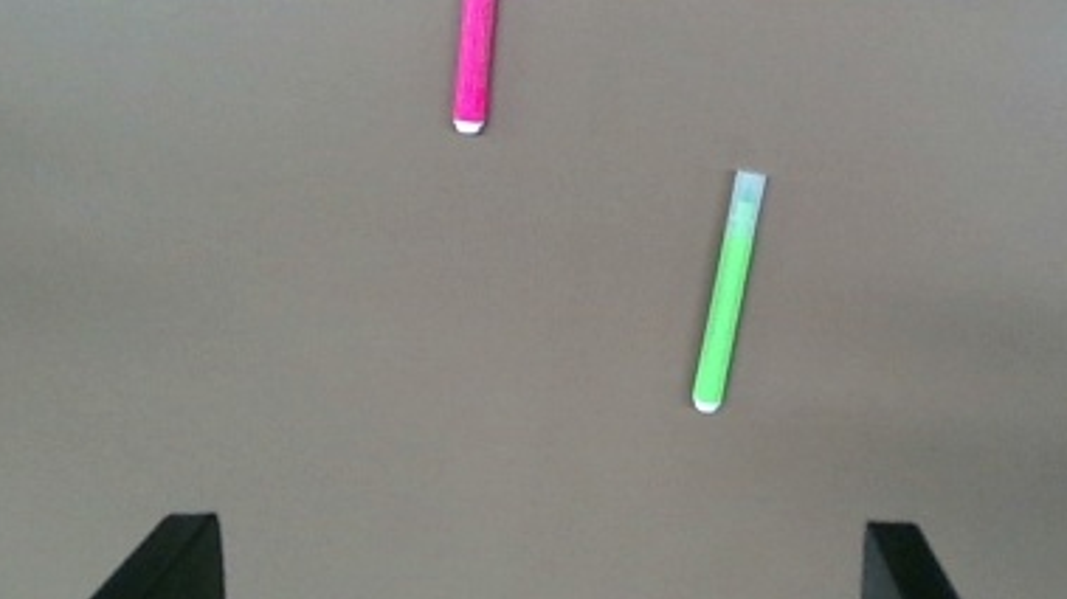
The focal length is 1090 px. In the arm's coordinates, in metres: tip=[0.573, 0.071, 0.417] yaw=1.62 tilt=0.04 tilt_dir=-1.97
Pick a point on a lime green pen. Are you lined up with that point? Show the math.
Lime green pen: pixel (747, 189)
Going straight down, the gripper lands at: (624, 185)
Offset right in the image ≈ 0.065 m
Offset up in the image ≈ -0.003 m
Image right, in the arm's axes = (cos(yaw), sin(yaw)) = (cos(1.62), sin(1.62)) = (-0.049, 0.999)
Image up, in the arm's axes = (-sin(yaw), cos(yaw)) = (-0.999, -0.049)
Move = offset right × image right + offset up × image up = 0.065 × (-0.049, 0.999) + (-0.003) × (-0.999, -0.049) = (0.000, 0.065) m
Goal = tip + move = (0.573, 0.071) + (0.000, 0.065) = (0.573, 0.136) m
Length of the move = √(0.000² + 0.065²) = 0.065 m
Lined up (within 0.02 m)? 0.065 ≥ 0.02, so no
